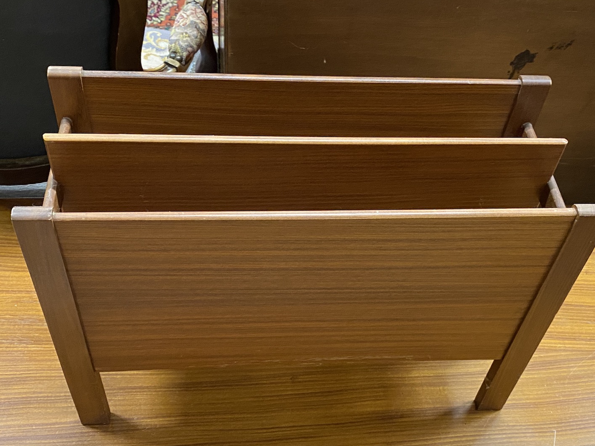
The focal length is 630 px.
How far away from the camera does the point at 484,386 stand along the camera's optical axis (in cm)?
72

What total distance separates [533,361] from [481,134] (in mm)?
315

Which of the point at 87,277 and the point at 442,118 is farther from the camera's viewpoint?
the point at 442,118

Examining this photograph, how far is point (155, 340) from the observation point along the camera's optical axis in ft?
2.00

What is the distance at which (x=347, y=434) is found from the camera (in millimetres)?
715

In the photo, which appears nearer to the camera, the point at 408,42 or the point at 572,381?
the point at 572,381

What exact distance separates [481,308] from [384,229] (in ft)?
0.55

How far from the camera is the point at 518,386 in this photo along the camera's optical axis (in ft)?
2.53

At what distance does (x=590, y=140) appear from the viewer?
3.64 feet

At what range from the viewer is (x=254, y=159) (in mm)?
574

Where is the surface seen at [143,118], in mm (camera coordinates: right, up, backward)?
(-156, 105, -650)

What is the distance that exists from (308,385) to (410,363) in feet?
0.44

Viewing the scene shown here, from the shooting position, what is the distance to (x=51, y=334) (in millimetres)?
591

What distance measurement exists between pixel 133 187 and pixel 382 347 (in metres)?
0.30

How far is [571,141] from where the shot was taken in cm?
112

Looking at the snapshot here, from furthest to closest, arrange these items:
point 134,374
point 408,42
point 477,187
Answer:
point 408,42
point 134,374
point 477,187

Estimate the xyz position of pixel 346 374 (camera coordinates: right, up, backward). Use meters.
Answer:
(0.06, -0.19, -0.77)

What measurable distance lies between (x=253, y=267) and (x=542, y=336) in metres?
0.33

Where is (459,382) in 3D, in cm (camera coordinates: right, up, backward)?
(20, -20, -77)

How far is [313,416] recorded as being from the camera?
0.73m

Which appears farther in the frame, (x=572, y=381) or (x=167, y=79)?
(x=572, y=381)

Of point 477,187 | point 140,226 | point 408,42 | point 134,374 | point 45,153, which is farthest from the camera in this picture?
point 45,153

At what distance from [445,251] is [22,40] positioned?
659 mm
